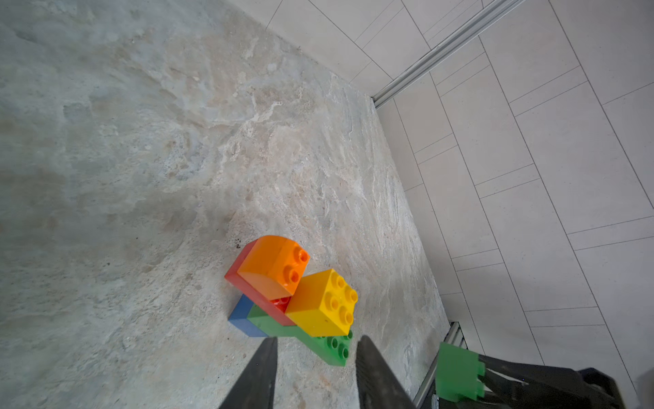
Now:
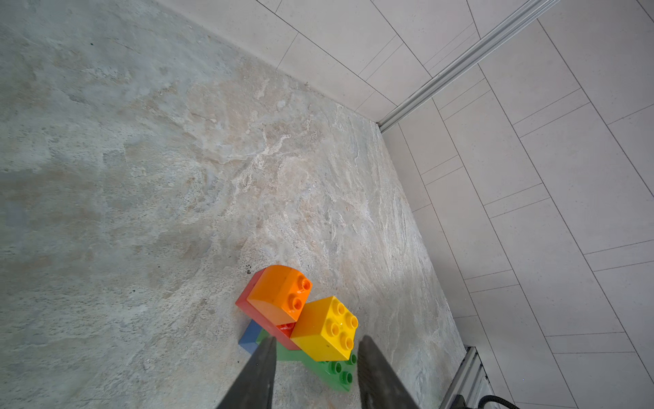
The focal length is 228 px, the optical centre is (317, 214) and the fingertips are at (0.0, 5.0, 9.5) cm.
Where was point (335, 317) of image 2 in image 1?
[334, 291]
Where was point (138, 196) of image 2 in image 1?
[109, 159]
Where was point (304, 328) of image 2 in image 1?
[301, 302]
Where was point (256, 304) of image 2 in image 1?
[248, 278]
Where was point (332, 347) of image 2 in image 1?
[331, 322]
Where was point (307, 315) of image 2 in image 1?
[303, 289]
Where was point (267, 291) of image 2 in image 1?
[260, 262]
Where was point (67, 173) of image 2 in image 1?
[18, 126]
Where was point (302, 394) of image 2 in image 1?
[295, 369]
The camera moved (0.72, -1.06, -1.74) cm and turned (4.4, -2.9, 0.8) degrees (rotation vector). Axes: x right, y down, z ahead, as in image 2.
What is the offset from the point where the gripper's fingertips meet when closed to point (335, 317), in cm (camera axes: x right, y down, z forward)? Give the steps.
In image 1: (334, 291)
Lens distortion: small
Without the rotation = (334, 291) rotated by (-4.4, 2.9, -0.8) degrees = (348, 311)
Parallax in x = 348 − 335 = 13 px
Pixels from centre = 348 − 317 = 31 px
Depth = (focal length × move right − pixels from centre × move ahead) / parallax = (228 × 0.72 − 31 × (-1.74)) / 13 = (164.16 − (-53.94)) / 13 = 218.1 / 13 = 16.8 cm
Right of the camera ≈ 1.3 cm
Down from the camera ≈ 7.1 cm
Offset = (right, down, depth) − fingertips = (1.3, 7.1, 16.8) − (0.0, 5.0, 9.5) = (1.3, 2.1, 7.3) cm
Would closing now pinch that exact spot? no
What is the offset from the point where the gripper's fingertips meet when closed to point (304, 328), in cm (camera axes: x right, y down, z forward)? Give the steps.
In image 1: (301, 302)
Lens distortion: small, but non-square pixels can throw off triangulation
Estimated depth ≈ 17.6 cm
Right of the camera ≈ -1.0 cm
Down from the camera ≈ 8.1 cm
Offset = (right, down, depth) − fingertips = (-1.0, 8.1, 17.6) − (0.0, 5.0, 9.5) = (-1.0, 3.1, 8.1) cm
Would closing now pinch that exact spot? no
